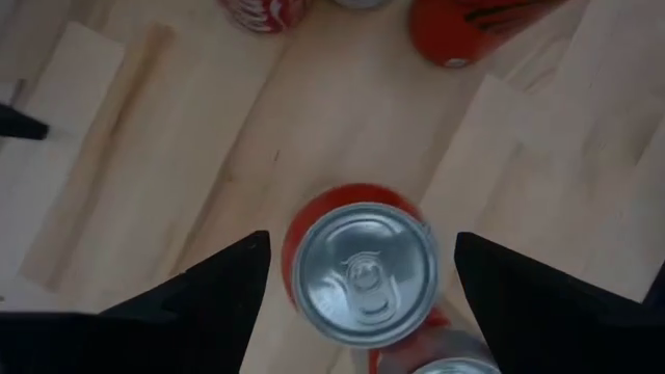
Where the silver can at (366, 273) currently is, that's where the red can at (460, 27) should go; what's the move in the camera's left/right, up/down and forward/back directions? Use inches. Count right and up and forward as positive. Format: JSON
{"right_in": -2.3, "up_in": -4.8, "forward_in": -2.3}
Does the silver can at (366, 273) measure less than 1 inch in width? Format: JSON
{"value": false}
